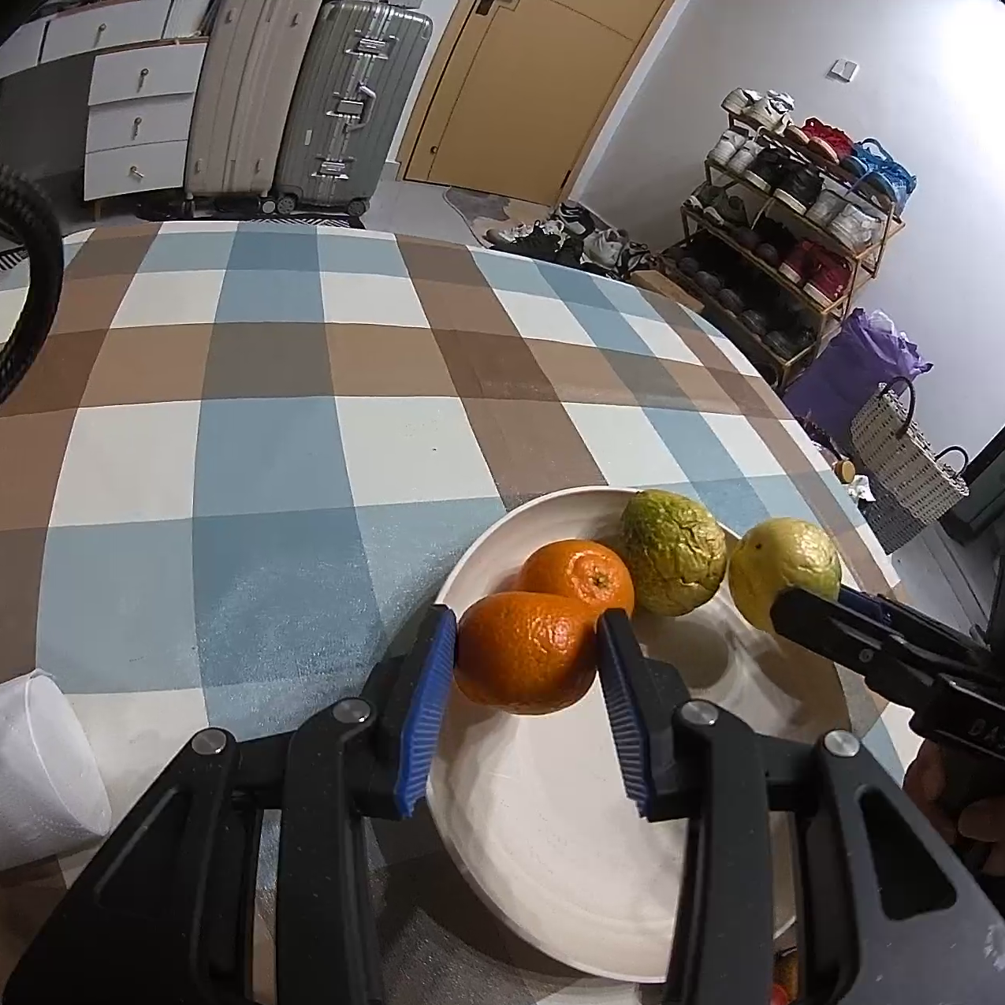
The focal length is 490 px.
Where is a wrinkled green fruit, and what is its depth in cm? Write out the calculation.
Pixel: (671, 552)
Opposite edges: (668, 615), (677, 494)
Size in the image = sqrt((677 - 668)**2 + (615 - 494)**2) = 121 px
Actual size ~ 5.5 cm
Distance from the camera = focal length * actual size / size in the image = 490 * 5.5 / 121 = 22.3 cm
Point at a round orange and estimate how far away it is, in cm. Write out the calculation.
Pixel: (584, 571)
Opposite edges: (529, 557), (633, 587)
Size in the image = sqrt((633 - 529)**2 + (587 - 557)**2) = 108 px
Actual size ~ 4.3 cm
Distance from the camera = focal length * actual size / size in the image = 490 * 4.3 / 108 = 19.5 cm
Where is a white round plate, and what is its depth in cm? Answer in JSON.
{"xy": [536, 816], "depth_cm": 15.1}
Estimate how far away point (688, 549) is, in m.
0.203
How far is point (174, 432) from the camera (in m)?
0.193
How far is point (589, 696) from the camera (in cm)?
19.3
